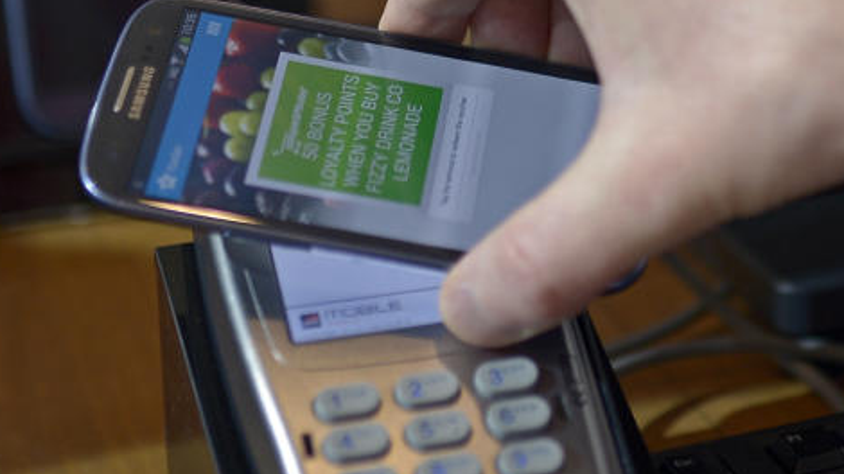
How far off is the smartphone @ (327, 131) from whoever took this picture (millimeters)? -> It's roughly 605 millimetres from the lens.
